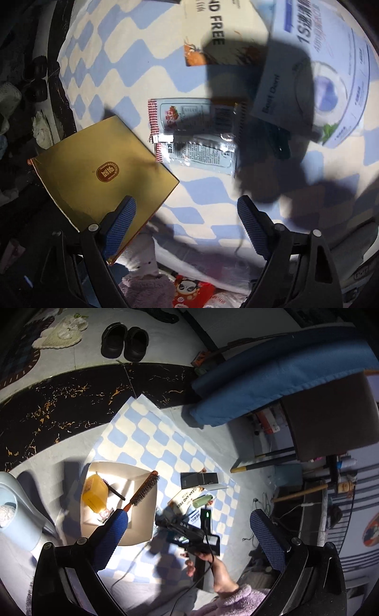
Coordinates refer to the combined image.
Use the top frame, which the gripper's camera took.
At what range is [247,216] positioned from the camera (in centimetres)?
9.2

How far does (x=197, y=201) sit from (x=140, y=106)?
128 mm

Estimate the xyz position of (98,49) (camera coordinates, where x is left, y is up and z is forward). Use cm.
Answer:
(10.8, 13.7, 12.1)

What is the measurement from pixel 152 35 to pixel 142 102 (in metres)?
0.070

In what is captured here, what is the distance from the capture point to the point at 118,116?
16.4 cm

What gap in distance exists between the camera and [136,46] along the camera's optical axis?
0.105 metres

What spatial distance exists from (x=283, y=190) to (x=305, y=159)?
0.038m

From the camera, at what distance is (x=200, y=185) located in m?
0.160

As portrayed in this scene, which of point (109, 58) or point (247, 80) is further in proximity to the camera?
point (109, 58)

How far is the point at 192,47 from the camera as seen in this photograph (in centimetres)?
8.8

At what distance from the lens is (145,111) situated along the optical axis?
0.141m

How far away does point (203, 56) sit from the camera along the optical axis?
8.9cm

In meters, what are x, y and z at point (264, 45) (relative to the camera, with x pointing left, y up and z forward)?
(-0.053, 0.076, 0.065)

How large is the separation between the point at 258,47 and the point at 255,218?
0.113 meters

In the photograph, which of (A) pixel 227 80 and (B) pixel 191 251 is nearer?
(A) pixel 227 80

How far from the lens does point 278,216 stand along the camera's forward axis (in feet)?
0.435

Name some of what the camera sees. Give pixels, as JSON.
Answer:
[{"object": "blue-printed pack", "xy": [332, 71]}, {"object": "red-edged sachet", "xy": [192, 135]}, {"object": "red snack bag", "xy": [189, 291]}, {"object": "white pack", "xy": [272, 100]}]

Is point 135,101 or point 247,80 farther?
point 135,101
